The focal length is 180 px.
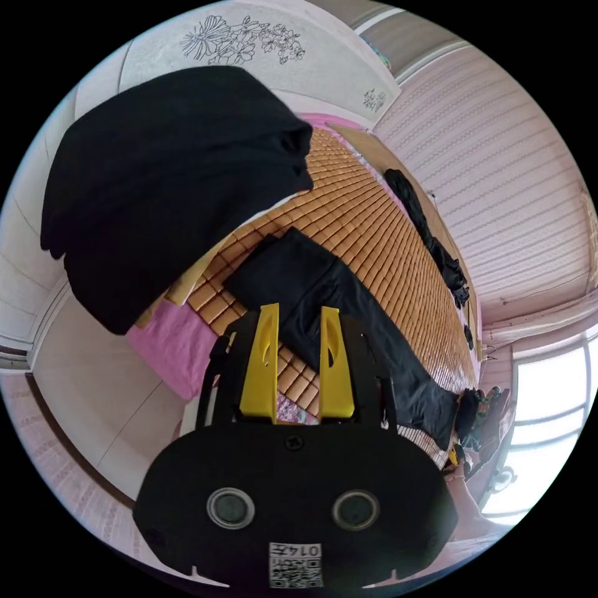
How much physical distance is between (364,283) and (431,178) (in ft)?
6.94

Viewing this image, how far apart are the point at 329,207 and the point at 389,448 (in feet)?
1.88

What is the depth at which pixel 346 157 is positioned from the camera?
2.263 ft

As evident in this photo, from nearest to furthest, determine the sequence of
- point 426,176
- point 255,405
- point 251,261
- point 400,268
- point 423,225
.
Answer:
point 255,405, point 251,261, point 400,268, point 423,225, point 426,176

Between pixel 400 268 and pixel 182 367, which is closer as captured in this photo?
pixel 182 367

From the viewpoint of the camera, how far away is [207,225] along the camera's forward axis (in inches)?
5.99

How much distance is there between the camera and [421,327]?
0.61m

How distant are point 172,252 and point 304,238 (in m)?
0.30

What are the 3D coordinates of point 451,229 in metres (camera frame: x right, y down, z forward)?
(1.842, -0.932, 1.582)

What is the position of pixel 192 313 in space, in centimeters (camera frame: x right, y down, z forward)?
(-18.4, 1.5, 25.9)

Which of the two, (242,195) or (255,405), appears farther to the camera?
(242,195)

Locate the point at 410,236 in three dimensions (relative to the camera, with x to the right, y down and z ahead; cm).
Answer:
(56.6, -35.8, 77.7)

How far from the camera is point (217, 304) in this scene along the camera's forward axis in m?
0.28

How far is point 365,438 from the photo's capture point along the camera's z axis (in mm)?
46

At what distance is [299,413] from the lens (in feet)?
1.02

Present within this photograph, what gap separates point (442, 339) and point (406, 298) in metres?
0.41

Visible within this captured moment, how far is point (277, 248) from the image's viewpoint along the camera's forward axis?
35.1 cm

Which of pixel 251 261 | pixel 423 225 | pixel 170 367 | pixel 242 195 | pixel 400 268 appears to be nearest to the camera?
pixel 242 195

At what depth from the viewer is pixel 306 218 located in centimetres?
43.2

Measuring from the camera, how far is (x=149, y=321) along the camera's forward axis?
204mm

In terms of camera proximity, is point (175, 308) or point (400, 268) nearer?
point (175, 308)

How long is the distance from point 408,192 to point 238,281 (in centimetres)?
119.8

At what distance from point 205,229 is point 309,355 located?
0.880ft
